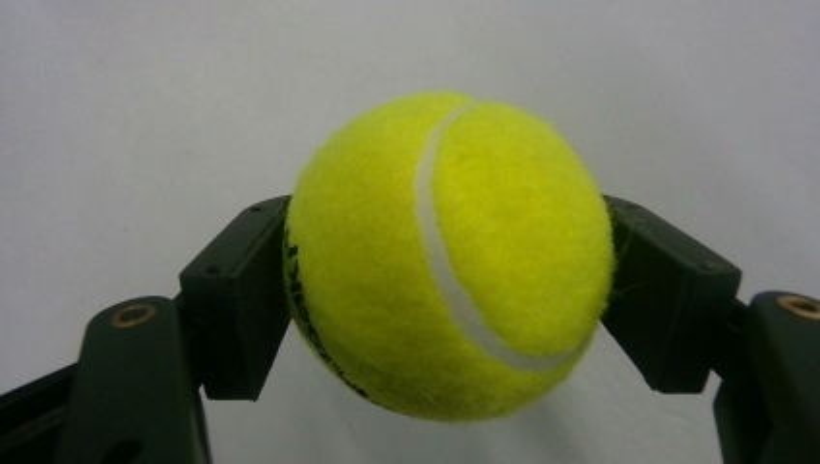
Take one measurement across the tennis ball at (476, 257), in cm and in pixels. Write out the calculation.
True span ≈ 6.2 cm
Edge pixels: (287, 257), (612, 257)
Span in the image = 612 − 287 = 325 px
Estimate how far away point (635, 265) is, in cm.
8.5
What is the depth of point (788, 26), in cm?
16.8
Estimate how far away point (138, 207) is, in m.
0.166
